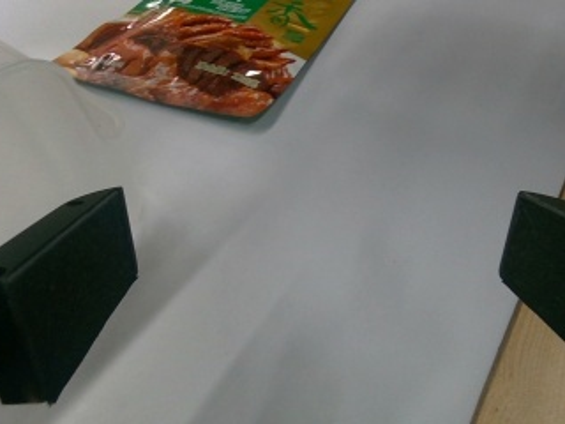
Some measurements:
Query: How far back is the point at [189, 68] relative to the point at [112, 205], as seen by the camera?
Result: The gap is 16.2 cm.
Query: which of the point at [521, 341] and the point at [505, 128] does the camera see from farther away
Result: I think the point at [505, 128].
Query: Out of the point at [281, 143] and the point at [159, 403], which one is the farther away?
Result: The point at [281, 143] is more distant.
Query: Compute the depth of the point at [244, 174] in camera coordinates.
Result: It's 20.3 cm away.
